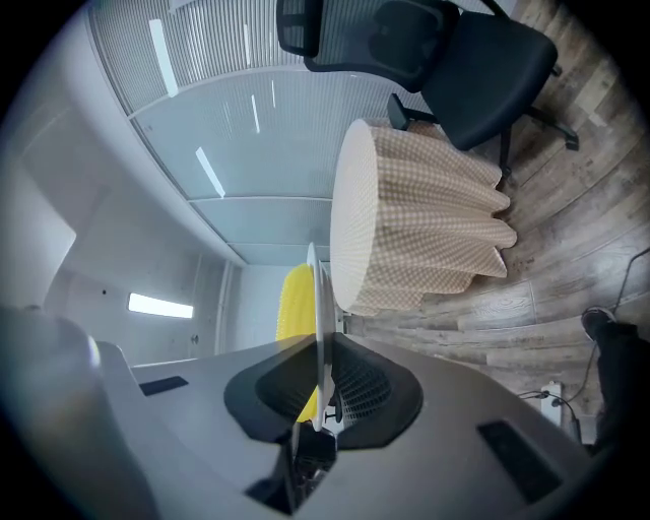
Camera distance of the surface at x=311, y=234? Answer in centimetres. 207.0 cm
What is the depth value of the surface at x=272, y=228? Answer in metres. 1.906 m
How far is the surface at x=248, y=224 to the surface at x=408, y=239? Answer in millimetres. 1912 mm
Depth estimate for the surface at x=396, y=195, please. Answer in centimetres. 36.0 cm
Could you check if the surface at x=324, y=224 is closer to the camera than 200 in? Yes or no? Yes
